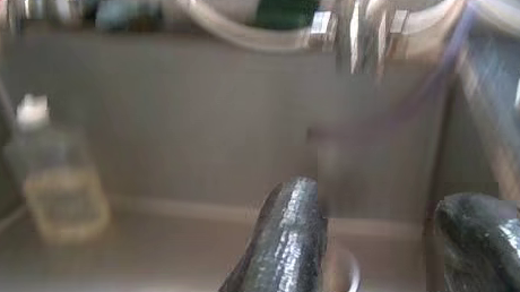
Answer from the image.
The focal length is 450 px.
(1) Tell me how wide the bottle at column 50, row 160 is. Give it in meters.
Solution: Maybe 0.084 meters.
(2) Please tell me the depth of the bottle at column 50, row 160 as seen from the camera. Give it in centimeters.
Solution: Looks like 49.7 centimeters.
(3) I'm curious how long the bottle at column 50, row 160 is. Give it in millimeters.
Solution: I'd say 175 millimeters.
